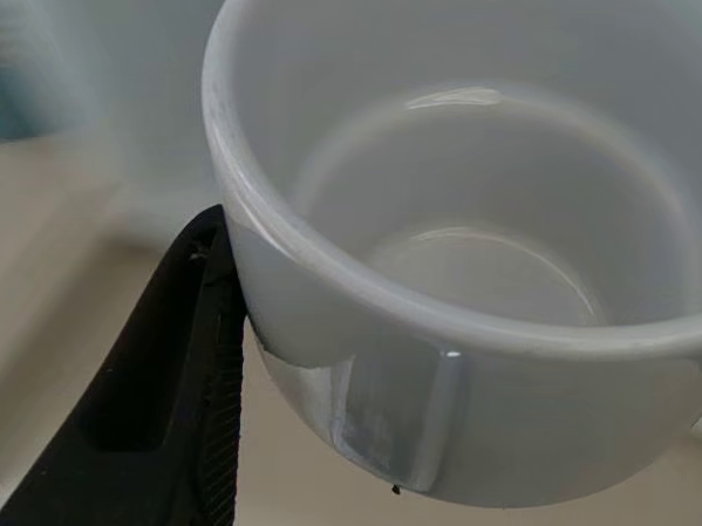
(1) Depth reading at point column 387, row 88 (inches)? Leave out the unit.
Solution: 4.9
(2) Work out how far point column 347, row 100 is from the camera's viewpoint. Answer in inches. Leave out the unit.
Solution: 4.7
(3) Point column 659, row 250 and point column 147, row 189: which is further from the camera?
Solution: point column 147, row 189
